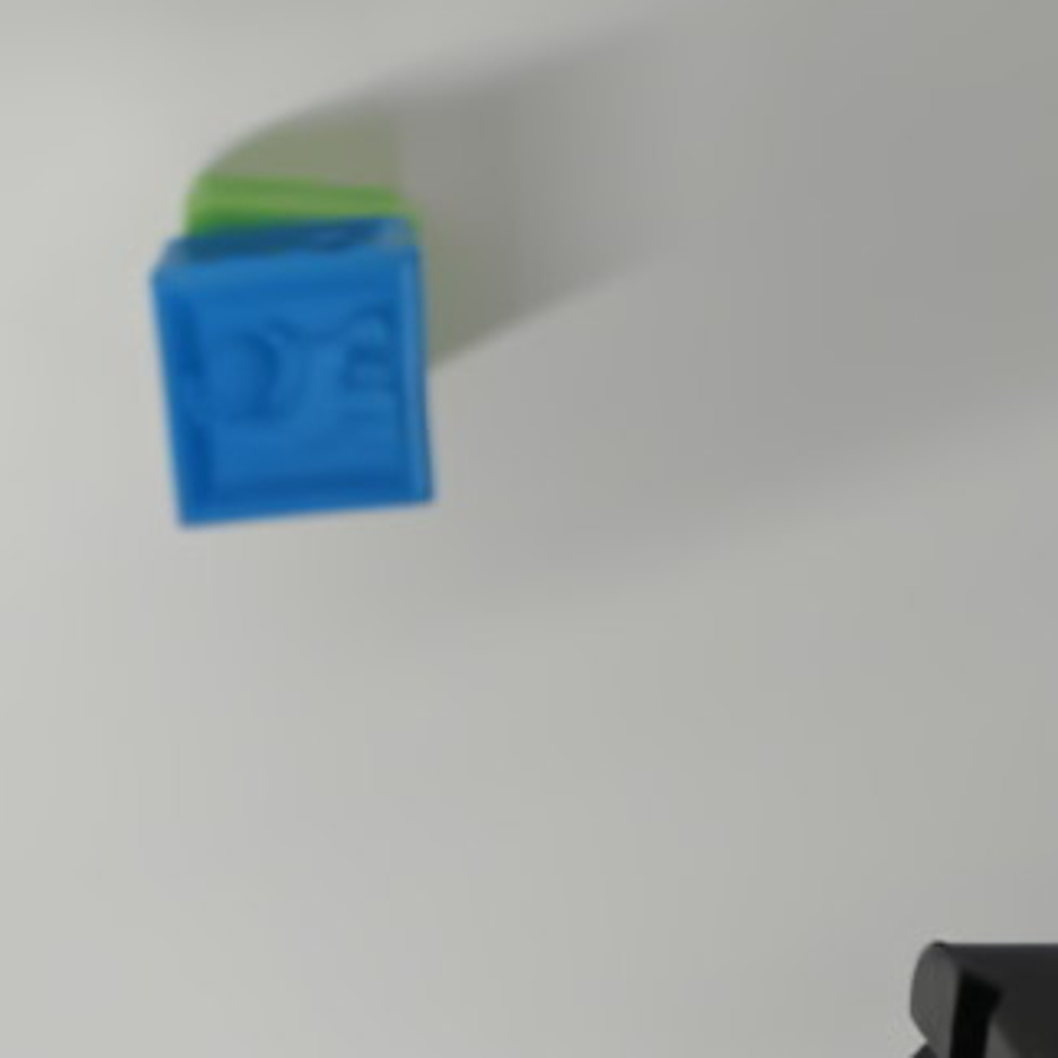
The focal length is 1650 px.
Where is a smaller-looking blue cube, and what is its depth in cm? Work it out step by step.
Location: (293, 329)
Endpoints: (166, 381), (424, 357)
Apparent span = √((424 - 166)² + (381 - 357)²) = 259 px
Physical span ≈ 5.2 cm
Depth = focal length × physical span / apparent span = 1650 × 5.2 / 259 = 33.1 cm
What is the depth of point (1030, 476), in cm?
44.4
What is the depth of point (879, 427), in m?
0.44
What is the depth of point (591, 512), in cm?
44.7
